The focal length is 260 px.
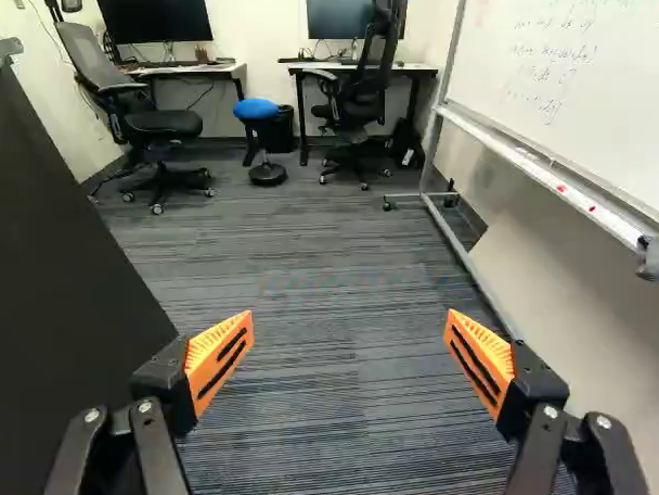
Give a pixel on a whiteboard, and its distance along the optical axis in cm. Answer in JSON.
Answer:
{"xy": [593, 85], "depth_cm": 63.9}

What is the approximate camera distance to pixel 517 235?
109.7cm

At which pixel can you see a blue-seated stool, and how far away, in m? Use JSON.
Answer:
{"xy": [266, 111], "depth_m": 1.897}

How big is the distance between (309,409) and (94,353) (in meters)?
0.638

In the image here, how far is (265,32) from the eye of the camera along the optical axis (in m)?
2.398

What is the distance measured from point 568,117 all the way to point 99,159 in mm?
3219

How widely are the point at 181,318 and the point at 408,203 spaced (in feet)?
5.406

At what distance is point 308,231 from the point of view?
1.717 meters

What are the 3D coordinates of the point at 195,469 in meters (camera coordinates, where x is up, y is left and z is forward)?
(-0.676, 0.408, 0.766)

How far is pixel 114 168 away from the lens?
250.4 centimetres

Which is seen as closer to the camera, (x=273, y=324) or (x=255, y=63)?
(x=273, y=324)

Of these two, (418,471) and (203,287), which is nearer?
(418,471)

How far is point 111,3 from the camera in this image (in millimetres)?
2092

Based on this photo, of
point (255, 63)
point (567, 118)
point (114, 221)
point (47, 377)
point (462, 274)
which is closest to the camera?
point (47, 377)

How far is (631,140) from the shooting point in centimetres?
55.3

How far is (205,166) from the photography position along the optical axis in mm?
2606

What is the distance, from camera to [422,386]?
3.039ft

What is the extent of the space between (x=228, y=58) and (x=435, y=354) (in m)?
2.992

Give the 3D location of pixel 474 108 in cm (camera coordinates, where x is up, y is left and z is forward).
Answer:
(65.0, -67.5, 119.5)
